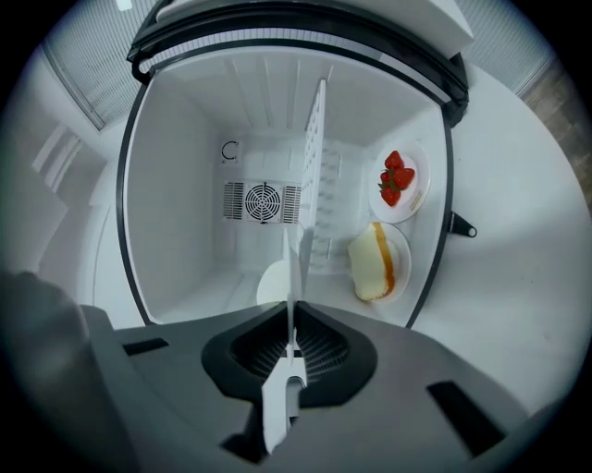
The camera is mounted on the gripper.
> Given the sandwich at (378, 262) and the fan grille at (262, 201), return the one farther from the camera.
The fan grille
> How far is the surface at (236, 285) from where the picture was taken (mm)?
Approximately 277 mm
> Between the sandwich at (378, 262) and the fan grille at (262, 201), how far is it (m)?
Approximately 0.268 m
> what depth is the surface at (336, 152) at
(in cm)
Approximately 30.4 cm
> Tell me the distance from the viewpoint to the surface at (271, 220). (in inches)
Approximately 12.7 in
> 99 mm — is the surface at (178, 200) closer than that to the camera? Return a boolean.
False
